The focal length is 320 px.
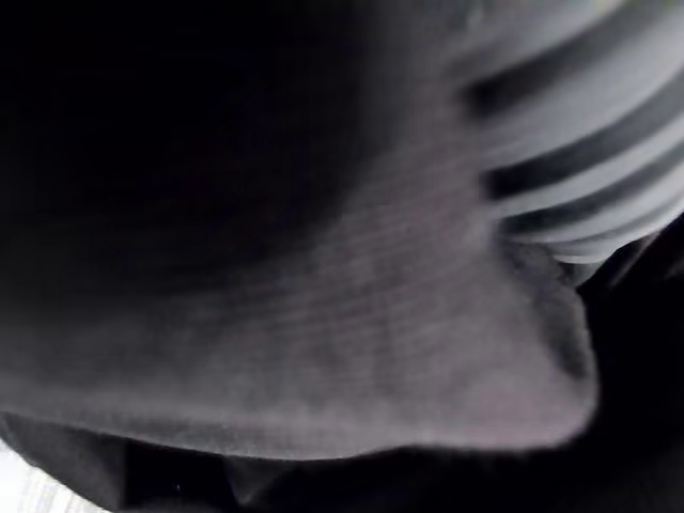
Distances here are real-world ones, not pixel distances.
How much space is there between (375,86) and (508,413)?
6.1 cm

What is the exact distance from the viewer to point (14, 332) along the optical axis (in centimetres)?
3.8

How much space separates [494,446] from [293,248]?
0.197ft

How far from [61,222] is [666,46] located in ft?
0.306

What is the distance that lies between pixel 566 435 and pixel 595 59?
73 millimetres

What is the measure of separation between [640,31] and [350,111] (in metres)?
0.044

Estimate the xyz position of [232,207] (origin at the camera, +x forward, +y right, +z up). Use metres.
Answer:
(0.048, -0.018, 0.009)

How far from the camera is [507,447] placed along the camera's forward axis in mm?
71

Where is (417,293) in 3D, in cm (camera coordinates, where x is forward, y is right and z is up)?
(6.0, 1.3, -0.5)

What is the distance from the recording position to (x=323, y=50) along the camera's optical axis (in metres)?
0.042

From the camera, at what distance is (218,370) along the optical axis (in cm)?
5.2

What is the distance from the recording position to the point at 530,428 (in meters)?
0.065

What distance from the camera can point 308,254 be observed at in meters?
0.050

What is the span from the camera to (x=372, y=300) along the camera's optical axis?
0.052 metres

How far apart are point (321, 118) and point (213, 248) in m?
0.025

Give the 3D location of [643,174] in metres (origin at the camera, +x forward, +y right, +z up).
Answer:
(0.061, 0.056, 0.018)

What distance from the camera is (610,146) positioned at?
42 mm

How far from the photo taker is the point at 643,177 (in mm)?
62
